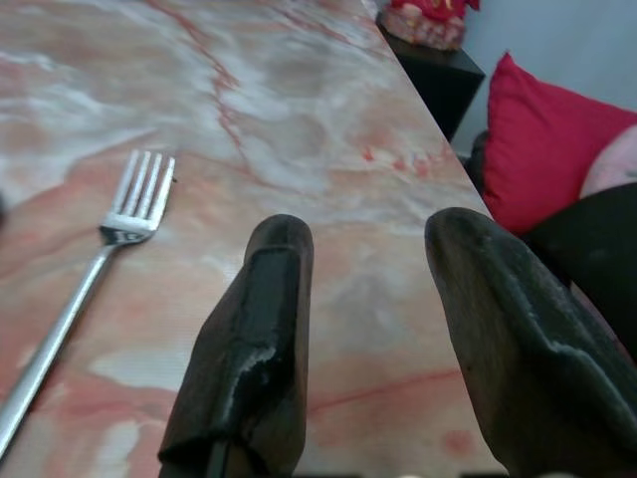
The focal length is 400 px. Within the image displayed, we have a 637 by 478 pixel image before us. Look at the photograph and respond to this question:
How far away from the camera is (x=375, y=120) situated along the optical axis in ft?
1.106

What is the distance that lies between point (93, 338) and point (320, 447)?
89mm

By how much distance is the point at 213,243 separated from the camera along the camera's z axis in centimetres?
19.1

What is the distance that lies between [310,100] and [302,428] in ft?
0.981

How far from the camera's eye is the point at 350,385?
0.507 ft

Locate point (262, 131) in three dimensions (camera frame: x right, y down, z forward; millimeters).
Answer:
(-39, -72, 279)

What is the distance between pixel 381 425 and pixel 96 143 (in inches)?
8.17

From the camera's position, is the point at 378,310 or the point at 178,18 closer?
the point at 378,310

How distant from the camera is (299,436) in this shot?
7.6cm

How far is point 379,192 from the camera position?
25.9 centimetres

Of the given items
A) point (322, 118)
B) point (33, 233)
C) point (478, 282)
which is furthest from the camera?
point (322, 118)

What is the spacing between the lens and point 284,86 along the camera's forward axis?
1.125 ft

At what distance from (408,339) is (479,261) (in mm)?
114

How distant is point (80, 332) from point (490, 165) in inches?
32.14

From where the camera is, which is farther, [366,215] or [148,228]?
[366,215]

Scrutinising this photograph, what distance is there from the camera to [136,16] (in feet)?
1.257

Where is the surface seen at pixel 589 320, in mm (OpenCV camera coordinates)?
(42, 13, 61)

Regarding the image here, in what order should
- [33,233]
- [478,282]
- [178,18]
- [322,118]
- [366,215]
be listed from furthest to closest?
[178,18] > [322,118] > [366,215] > [33,233] > [478,282]

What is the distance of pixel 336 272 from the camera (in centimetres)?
19.7

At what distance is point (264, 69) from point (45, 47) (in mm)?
167

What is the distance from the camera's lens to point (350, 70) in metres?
0.413

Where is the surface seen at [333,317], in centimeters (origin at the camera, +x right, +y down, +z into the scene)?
(0.7, 3.6, 17.6)

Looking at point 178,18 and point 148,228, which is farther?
point 178,18
